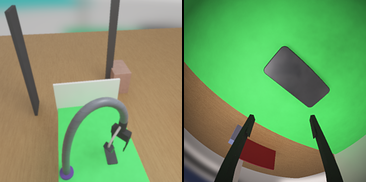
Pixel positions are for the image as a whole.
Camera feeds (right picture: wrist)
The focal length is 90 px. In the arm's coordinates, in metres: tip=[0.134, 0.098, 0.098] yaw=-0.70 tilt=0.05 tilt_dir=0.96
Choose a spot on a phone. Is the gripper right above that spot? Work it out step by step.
Phone: pixel (296, 77)
Where the gripper would land: (284, 88)
Offset right in the picture ≈ 0.027 m
Offset up in the picture ≈ 0.031 m
Picture right, in the arm's axes = (cos(yaw), sin(yaw)) = (cos(-0.70), sin(-0.70)) = (0.765, -0.644)
Picture up, in the arm's axes = (-sin(yaw), cos(yaw)) = (0.644, 0.765)
Move = offset right × picture right + offset up × picture up = 0.027 × (0.765, -0.644) + 0.031 × (0.644, 0.765) = (0.041, 0.006) m
New position = tip + move = (0.134, 0.098) + (0.041, 0.006) = (0.175, 0.104) m
Length of the move = √(0.041² + 0.006²) = 0.041 m
Lined up (within 0.02 m)? 0.041 ≥ 0.02, so no
